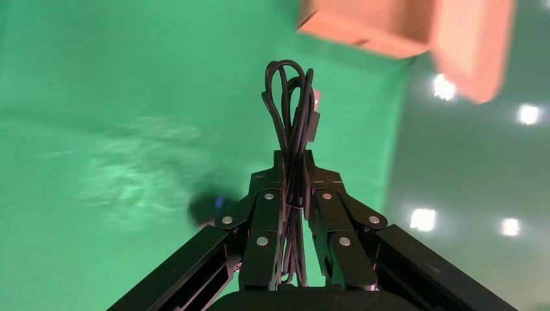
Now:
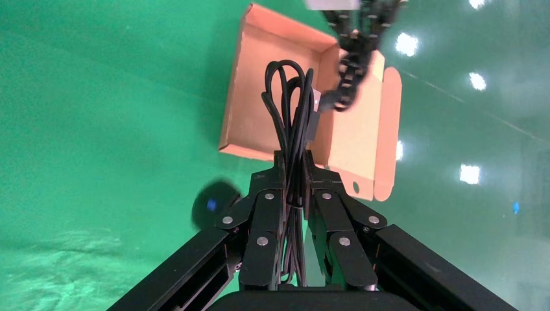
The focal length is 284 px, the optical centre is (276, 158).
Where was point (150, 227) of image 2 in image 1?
[228, 122]
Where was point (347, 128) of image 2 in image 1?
[451, 11]
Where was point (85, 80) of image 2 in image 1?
out of view
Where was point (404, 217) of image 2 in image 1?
[508, 129]
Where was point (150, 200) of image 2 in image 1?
[226, 91]
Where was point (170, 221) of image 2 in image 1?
[248, 117]
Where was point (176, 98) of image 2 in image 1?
out of view
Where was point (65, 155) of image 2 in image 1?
[132, 34]
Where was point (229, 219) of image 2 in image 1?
on the gripper
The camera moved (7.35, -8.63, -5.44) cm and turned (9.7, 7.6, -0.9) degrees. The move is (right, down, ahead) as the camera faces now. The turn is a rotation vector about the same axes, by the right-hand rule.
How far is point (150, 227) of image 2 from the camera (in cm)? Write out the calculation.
Match in image 1: (228, 122)
Lens distortion: small
Corrected for the turn = (228, 122) rotated by (-9.7, -7.6, 0.9) degrees = (189, 169)
Shift in y = 169 - 227 = -58 px
Pixels from centre = 169 - 158 = 11 px
Depth = (focal length · move down - pixels from centre · move ahead) / shift = (284 · (-8.63) - 11 · (-5.44)) / (-58) = (-2450.92 - (-59.84)) / (-58) = -2391.08 / (-58) = 41.2 cm
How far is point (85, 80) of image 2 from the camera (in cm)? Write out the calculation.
Match in image 1: out of view, so can't triangulate
Estimated depth ≈ 38.1 cm
